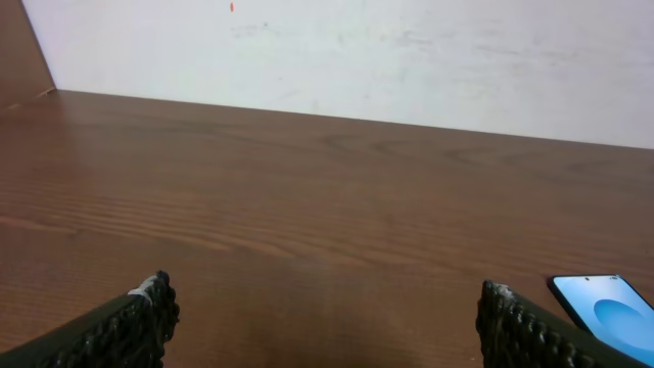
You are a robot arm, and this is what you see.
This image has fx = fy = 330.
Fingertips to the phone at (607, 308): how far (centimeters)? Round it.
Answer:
32 cm.
